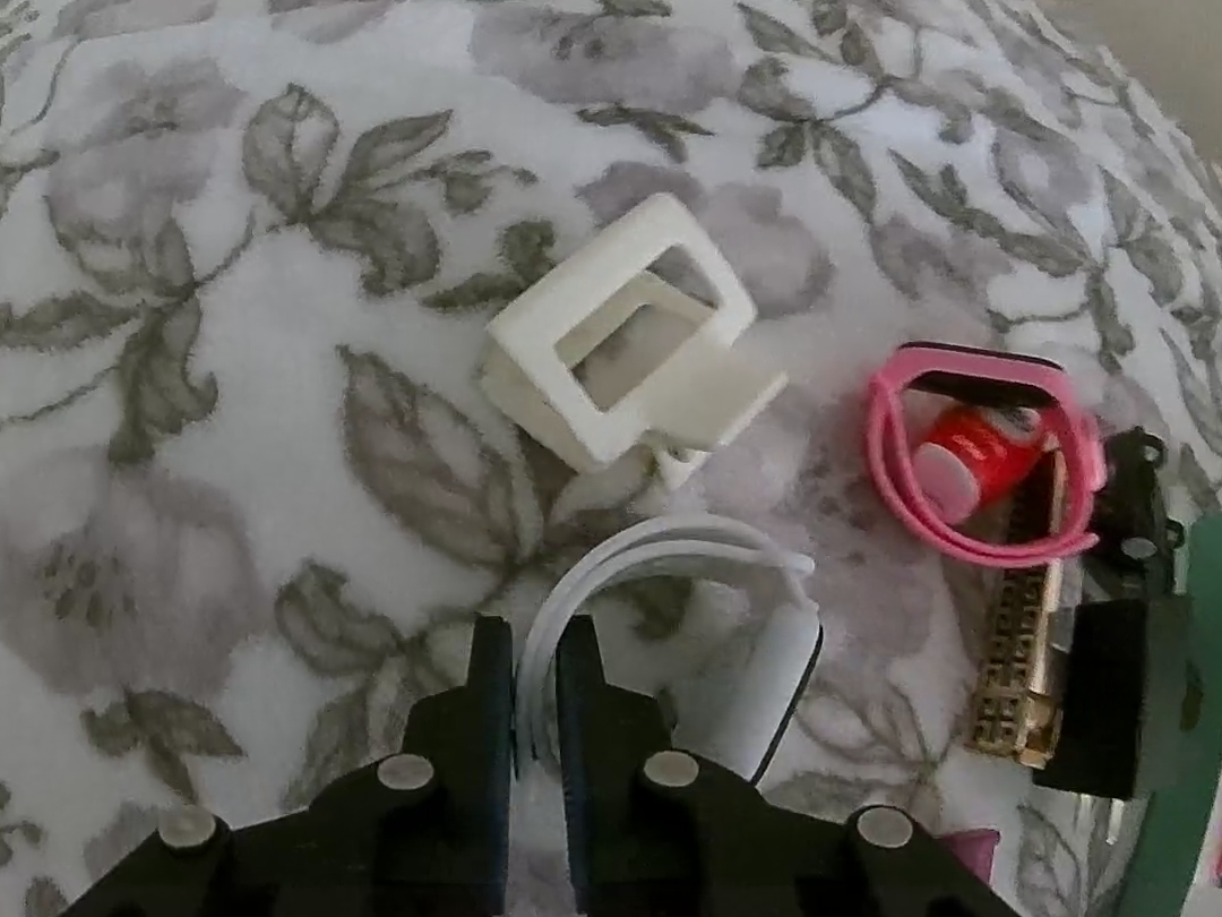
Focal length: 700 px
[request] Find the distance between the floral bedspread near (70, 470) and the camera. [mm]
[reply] 136 millimetres
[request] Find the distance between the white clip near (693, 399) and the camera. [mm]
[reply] 132 millimetres
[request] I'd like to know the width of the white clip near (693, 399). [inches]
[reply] 2.1 inches
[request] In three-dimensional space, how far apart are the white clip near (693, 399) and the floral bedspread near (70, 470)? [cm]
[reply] 13.8 centimetres
